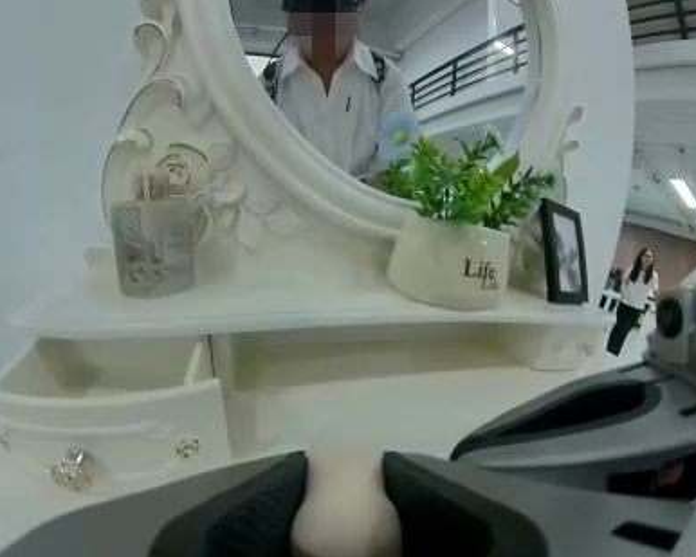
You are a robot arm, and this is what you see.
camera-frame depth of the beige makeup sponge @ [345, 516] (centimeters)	7
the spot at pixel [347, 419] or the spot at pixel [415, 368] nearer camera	spot at pixel [347, 419]
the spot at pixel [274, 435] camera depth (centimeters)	19
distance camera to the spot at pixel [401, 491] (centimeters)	7
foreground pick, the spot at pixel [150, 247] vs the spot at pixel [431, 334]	spot at pixel [150, 247]
